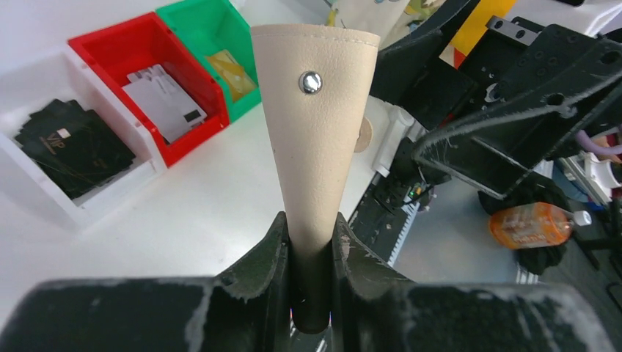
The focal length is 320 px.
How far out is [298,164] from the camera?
9.9 centimetres

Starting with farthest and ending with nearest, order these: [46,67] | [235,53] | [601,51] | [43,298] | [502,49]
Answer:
[235,53] → [46,67] → [502,49] → [601,51] → [43,298]

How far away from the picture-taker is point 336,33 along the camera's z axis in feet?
0.28

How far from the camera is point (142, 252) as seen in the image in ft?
1.36

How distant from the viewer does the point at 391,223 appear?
657mm

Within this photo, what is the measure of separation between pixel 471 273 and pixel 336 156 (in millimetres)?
778

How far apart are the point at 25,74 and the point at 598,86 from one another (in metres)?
0.52

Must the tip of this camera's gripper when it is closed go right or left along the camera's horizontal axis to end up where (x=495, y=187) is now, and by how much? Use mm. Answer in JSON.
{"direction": "right", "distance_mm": 116}

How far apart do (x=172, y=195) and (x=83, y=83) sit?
0.18 metres

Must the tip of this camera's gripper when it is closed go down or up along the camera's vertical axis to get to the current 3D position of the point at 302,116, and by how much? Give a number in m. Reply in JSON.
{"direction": "up", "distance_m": 0.037}

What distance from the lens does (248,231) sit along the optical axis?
497 mm

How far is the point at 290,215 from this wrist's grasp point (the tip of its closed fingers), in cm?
4.2

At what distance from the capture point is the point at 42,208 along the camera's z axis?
37.4 centimetres

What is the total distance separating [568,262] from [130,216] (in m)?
3.51

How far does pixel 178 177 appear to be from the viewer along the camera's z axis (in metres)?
0.47

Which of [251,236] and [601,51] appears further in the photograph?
[251,236]

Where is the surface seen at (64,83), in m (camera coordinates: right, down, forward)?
(-0.324, -0.121, 0.404)

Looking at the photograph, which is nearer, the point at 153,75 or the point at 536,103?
the point at 536,103

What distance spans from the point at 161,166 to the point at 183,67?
0.500 feet

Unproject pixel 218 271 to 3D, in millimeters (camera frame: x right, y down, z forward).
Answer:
(-141, 136, 457)

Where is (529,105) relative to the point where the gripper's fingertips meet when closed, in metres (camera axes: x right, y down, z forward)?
(0.120, -0.058, 0.024)

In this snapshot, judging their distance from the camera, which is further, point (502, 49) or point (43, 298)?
point (502, 49)

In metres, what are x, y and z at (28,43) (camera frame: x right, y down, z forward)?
(-0.380, -0.177, 0.416)

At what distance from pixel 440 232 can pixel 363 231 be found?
9.02 inches

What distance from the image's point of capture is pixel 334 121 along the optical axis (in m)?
0.10

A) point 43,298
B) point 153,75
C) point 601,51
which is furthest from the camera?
point 153,75

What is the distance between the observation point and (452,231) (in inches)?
29.71
